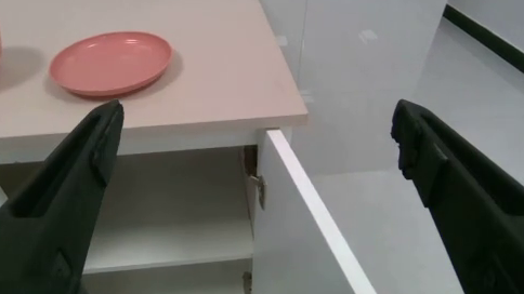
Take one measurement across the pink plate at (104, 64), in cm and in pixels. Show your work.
Real span ≈ 16.5 cm
Endpoints: (49, 69), (170, 59)
Span in pixels = √((170 − 49)² + (69 − 59)²) = 121 px
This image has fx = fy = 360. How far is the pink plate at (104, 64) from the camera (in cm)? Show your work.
Depth = focal length × real span / span in pixels = 360 × 16.5 / 121 = 49.1 cm
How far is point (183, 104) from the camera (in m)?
0.430
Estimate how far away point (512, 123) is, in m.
1.363
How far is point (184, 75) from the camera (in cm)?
48.1
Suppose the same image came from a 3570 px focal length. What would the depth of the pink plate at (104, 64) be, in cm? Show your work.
Depth = focal length × real span / span in pixels = 3570 × 16.5 / 121 = 486.8 cm
